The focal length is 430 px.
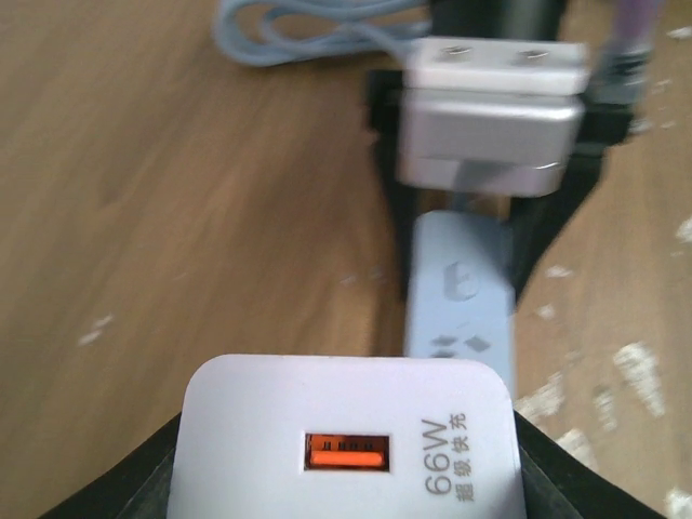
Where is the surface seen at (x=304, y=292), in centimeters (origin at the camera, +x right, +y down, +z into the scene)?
(-2.1, 1.5, 22.5)

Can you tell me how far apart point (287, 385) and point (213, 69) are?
29.7cm

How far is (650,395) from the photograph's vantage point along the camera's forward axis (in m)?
0.197

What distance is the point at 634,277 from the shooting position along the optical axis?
0.224 metres

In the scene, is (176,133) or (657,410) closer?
(657,410)

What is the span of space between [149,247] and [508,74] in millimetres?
207

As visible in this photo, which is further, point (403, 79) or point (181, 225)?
point (181, 225)

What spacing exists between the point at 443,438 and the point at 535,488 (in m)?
0.015

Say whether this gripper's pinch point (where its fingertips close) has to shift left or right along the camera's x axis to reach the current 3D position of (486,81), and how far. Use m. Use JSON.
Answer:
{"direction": "right", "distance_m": 0.035}

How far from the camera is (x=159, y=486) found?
0.063m

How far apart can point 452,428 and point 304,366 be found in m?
0.027

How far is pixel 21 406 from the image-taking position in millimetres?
201

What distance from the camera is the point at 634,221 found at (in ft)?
0.785

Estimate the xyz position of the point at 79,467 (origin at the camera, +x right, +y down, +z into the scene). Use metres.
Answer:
(-0.119, 0.091, 0.188)

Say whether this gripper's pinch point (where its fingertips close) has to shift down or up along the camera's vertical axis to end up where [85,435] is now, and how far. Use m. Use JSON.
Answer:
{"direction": "down", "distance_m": 0.045}

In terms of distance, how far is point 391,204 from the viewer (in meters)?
0.181

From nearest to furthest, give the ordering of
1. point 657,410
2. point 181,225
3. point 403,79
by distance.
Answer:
point 403,79, point 657,410, point 181,225

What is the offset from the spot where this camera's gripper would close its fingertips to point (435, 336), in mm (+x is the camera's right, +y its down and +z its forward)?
(38, -3, 87)

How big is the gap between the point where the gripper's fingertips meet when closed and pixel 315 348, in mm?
117

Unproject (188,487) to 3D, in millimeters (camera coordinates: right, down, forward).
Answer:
(-25, 35, 67)

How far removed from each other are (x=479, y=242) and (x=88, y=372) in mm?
202

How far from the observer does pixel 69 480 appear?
0.611 feet

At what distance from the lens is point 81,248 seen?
24.0cm

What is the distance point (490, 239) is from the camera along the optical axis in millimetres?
205

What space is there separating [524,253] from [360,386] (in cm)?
14.2

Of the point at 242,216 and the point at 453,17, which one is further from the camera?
the point at 242,216

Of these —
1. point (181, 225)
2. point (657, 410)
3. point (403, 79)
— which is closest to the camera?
point (403, 79)
